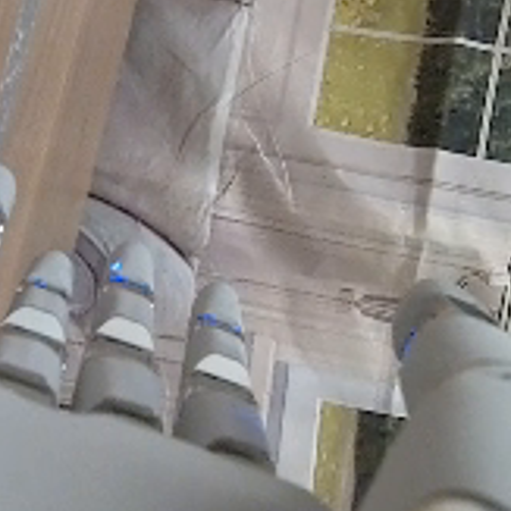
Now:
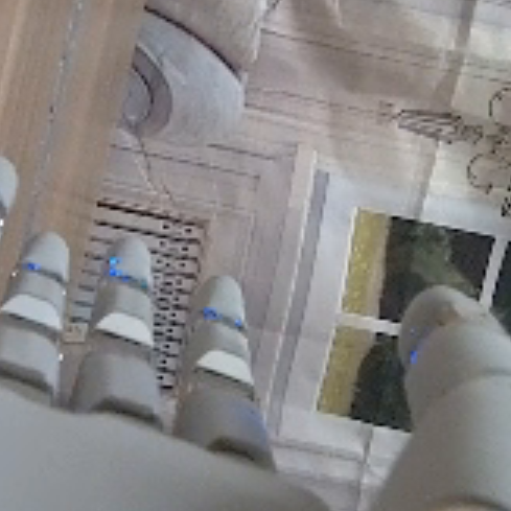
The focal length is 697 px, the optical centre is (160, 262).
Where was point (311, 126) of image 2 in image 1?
[269, 314]
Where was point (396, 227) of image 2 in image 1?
[365, 422]
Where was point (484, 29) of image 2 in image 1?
[440, 214]
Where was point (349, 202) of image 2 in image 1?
[313, 394]
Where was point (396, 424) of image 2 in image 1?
out of view
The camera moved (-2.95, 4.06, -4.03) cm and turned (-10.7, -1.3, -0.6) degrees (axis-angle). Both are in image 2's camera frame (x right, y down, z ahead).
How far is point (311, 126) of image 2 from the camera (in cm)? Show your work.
Same point in image 1: (269, 314)
Lens distortion: small, but non-square pixels can throw off triangulation
Depth by eye ≈ 57.6 cm
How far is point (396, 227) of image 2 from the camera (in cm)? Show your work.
Same point in image 1: (365, 422)
Lens distortion: small, but non-square pixels can throw off triangulation
Depth by eye ≈ 58.2 cm
